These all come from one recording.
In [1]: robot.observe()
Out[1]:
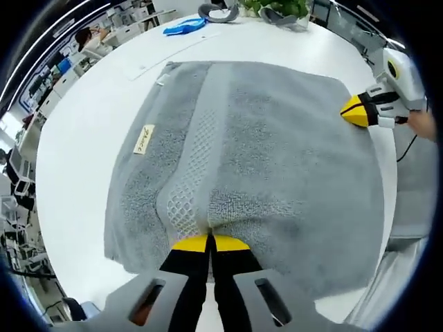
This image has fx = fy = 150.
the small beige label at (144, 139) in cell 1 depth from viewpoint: 15.4cm
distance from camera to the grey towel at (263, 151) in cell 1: 13.8cm
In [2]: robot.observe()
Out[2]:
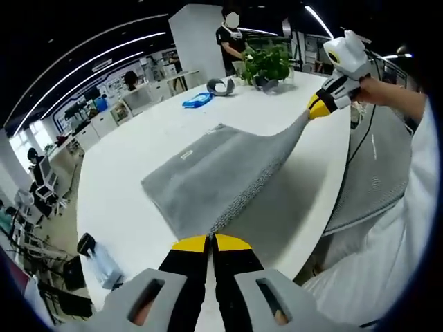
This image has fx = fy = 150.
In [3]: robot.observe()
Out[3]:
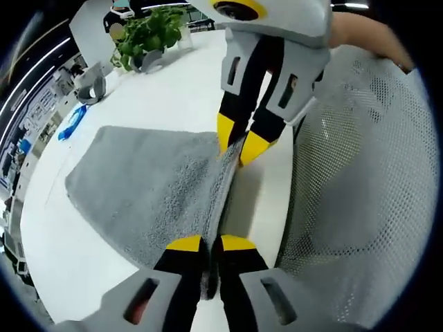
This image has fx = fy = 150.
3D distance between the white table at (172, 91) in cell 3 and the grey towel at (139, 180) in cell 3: 25.7cm
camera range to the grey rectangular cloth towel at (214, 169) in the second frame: 34.4cm
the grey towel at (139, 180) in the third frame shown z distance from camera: 17.1cm
